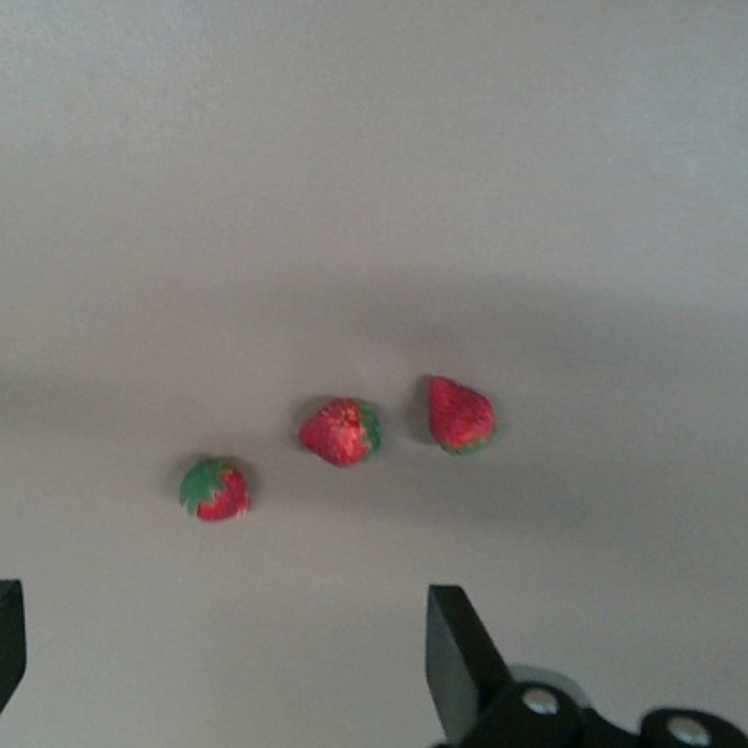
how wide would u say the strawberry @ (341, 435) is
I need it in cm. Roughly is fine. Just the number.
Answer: 3
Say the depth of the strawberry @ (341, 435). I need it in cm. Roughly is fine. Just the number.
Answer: 32
